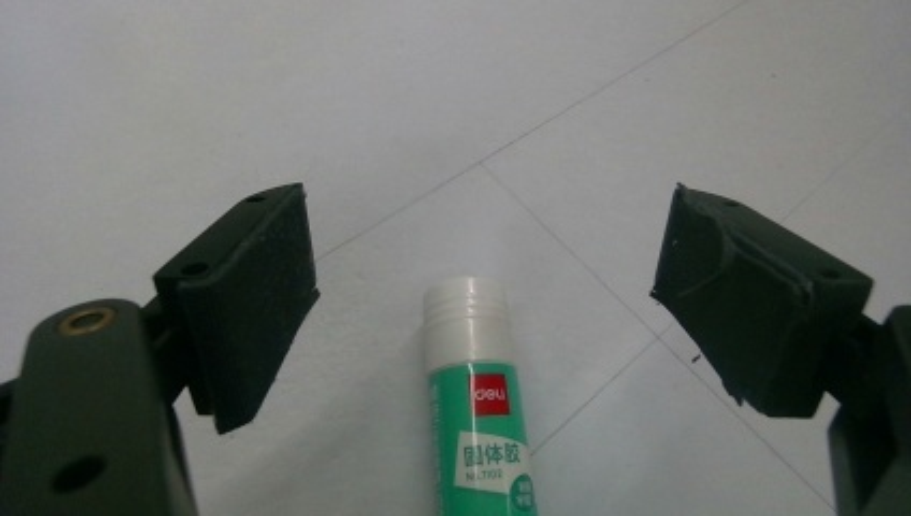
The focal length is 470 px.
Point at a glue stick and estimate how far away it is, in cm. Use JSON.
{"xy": [484, 486], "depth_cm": 10.6}
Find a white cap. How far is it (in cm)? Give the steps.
Position in the image: (467, 317)
Endpoints: (460, 277), (469, 361)
Size in pixels = √((469 − 460)² + (361 − 277)²) = 84 px
True size ≈ 2.3 cm
Depth = focal length × true size ÷ size in pixels = 470 × 2.3 ÷ 84 = 12.9 cm
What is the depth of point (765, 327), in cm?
7.3
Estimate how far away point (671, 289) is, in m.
0.10
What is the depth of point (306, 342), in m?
0.15
